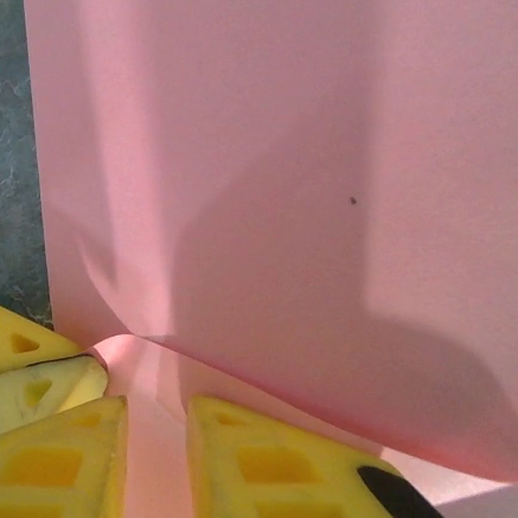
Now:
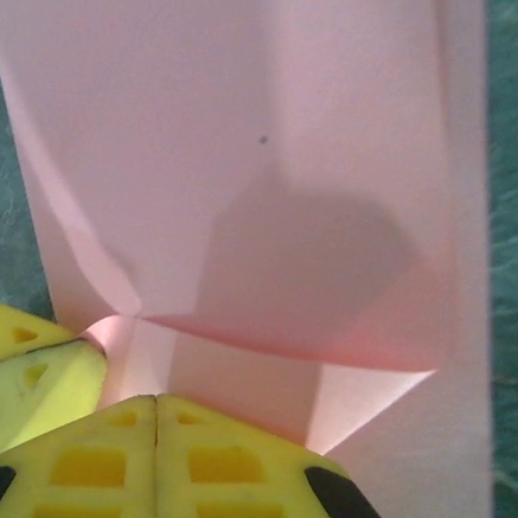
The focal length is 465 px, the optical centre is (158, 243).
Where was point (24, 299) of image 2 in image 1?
[14, 279]
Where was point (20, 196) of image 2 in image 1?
[24, 166]
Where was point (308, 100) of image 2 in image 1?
[418, 104]
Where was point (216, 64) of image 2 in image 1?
[304, 49]
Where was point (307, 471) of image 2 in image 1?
on the gripper
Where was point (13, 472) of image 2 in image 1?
on the gripper
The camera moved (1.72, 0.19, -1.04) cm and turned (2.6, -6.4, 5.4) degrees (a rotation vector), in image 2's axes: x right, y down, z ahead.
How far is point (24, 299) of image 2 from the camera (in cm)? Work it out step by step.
In image 1: (14, 279)
Lens distortion: small
Without the rotation = (14, 279) rotated by (-2.6, 6.4, -5.4) degrees = (73, 310)
Disparity in x = 73 - 24 = 49 px
Pixels from centre = 73 - 158 = -85 px
Depth = (focal length * move right - pixels from centre * move ahead) / disparity = (465 * 1.72 - (-85) * (-1.04)) / 49 = (799.8 - 88.4) / 49 = 711.4 / 49 = 14.5 cm
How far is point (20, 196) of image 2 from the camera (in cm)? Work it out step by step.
In image 1: (24, 166)
Lens distortion: small
Without the rotation = (24, 166) rotated by (-2.6, 6.4, -5.4) degrees = (74, 199)
Disparity in x = 74 - 20 = 54 px
Pixels from centre = 74 - 158 = -84 px
Depth = (focal length * move right - pixels from centre * move ahead) / disparity = (465 * 1.72 - (-84) * (-1.04)) / 54 = (799.8 - 87.36) / 54 = 712.44 / 54 = 13.2 cm
